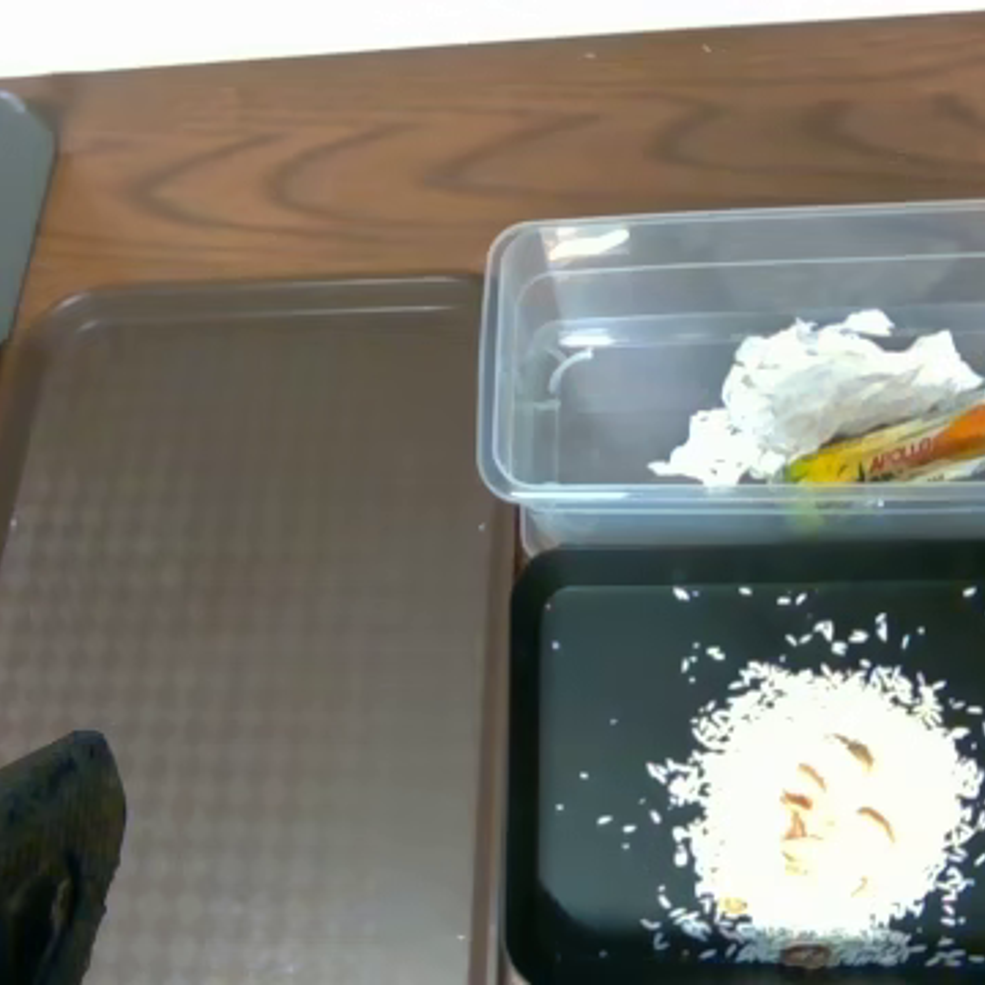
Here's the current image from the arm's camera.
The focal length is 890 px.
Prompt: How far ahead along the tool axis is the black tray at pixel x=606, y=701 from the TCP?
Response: Roughly 27.0 cm.

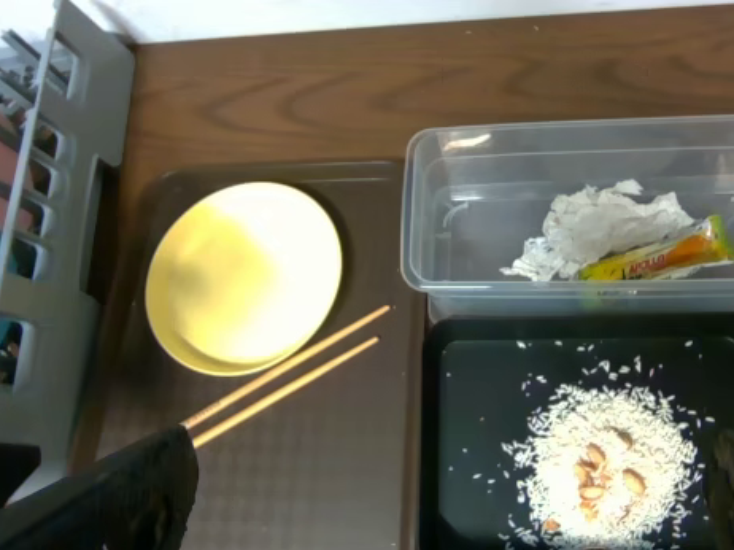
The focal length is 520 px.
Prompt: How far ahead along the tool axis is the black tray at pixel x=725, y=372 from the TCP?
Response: Roughly 27.3 cm.

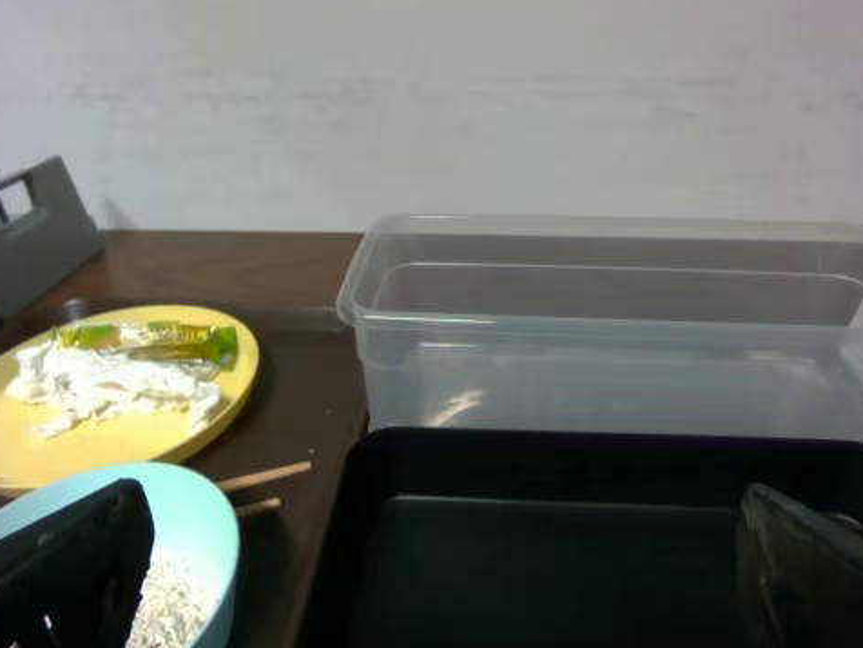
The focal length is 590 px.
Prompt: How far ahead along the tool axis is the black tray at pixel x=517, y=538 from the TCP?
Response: Roughly 14.6 cm.

